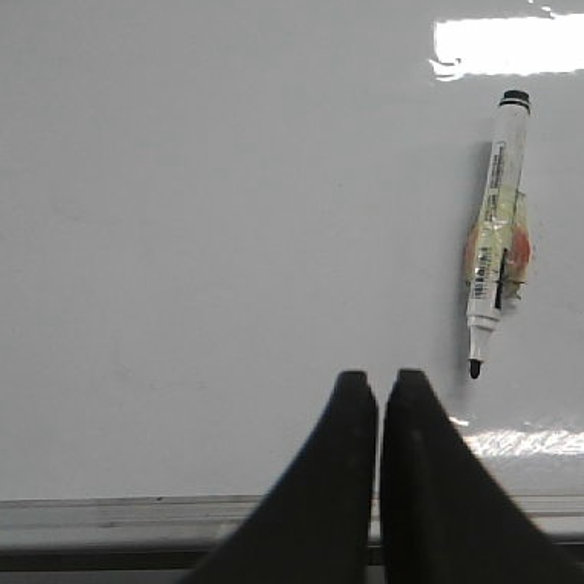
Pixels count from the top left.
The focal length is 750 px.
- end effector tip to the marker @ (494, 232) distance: 23 centimetres
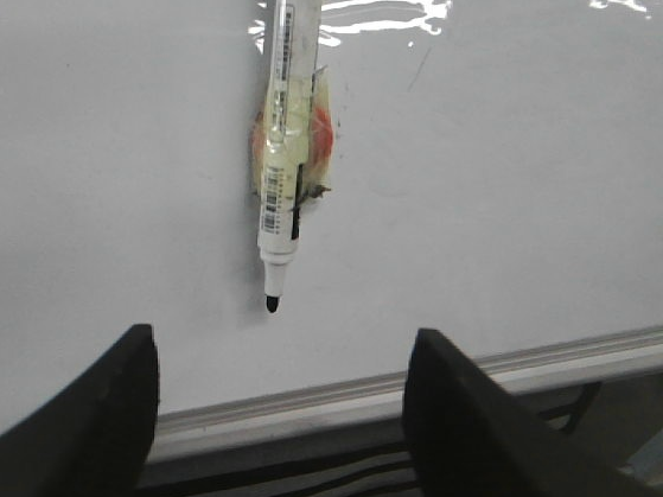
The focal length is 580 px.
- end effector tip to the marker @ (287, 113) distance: 10 centimetres
